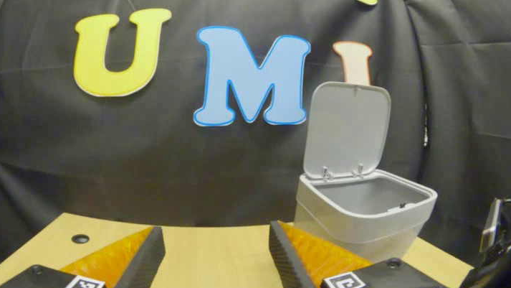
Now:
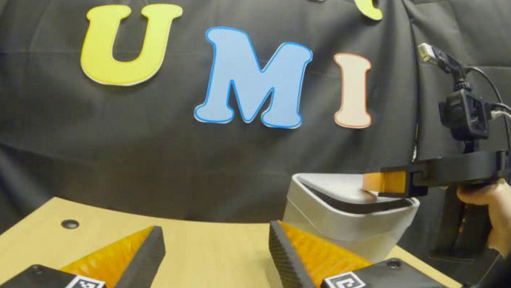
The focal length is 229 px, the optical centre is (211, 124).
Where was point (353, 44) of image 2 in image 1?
[351, 32]
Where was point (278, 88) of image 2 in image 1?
[278, 84]
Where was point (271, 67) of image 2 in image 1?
[268, 62]
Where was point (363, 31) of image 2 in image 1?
[359, 18]
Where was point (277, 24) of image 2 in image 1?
[270, 18]
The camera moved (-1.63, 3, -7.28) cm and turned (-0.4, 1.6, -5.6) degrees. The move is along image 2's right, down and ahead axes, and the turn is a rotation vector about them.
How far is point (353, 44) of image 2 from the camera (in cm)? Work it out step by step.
In image 1: (351, 32)
Lens distortion: too large to triangulate
Depth ≈ 71.8 cm
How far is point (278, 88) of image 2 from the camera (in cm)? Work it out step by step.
In image 1: (278, 84)
Lens distortion: too large to triangulate
Depth ≈ 68.6 cm
